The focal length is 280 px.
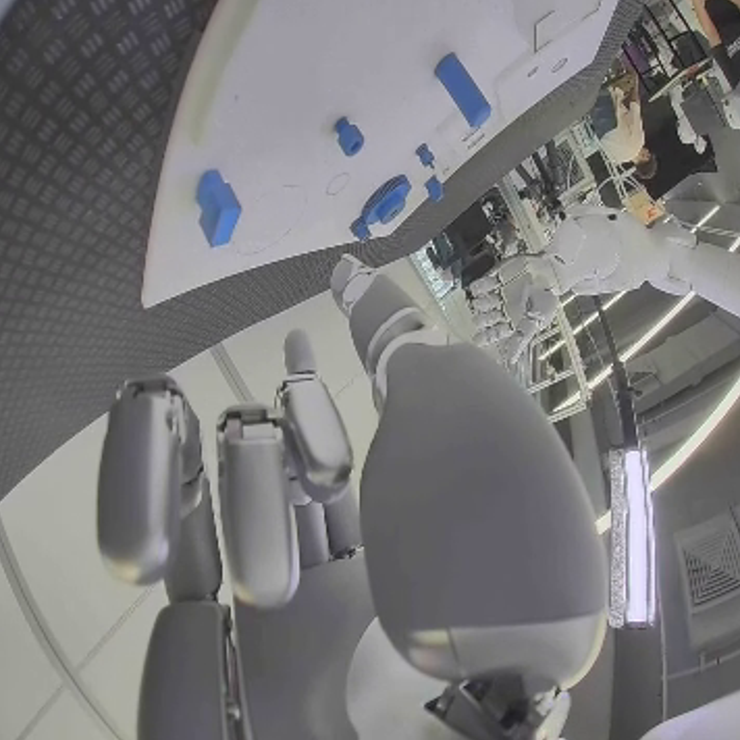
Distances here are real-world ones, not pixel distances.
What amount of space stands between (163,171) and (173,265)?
0.216ft

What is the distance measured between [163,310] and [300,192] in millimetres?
131

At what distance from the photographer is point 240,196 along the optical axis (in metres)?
0.145

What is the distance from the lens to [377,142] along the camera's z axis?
0.615 ft

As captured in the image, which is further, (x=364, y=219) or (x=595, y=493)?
(x=595, y=493)

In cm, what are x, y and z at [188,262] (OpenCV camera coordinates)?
(-12.1, -5.9, 16.3)

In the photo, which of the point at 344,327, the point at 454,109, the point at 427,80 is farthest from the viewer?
the point at 344,327

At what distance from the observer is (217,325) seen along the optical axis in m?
0.291

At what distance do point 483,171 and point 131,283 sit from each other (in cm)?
56.0

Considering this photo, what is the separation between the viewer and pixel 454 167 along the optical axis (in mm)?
352

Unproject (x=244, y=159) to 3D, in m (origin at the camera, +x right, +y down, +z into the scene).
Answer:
(-0.064, -0.086, 0.121)

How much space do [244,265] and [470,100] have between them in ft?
0.637

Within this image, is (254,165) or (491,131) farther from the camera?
(491,131)

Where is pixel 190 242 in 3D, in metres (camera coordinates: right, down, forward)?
(-0.111, -0.064, 0.148)

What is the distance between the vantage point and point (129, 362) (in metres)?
0.198

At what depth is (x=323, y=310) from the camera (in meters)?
1.391

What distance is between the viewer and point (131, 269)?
0.429ft

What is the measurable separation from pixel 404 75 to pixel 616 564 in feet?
2.635

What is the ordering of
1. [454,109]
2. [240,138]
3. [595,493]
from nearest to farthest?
1. [240,138]
2. [454,109]
3. [595,493]

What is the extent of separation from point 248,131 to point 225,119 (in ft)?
0.053

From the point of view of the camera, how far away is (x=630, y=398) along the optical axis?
0.594 m

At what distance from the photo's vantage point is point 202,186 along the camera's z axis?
0.116 meters

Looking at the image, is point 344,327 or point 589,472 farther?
point 589,472
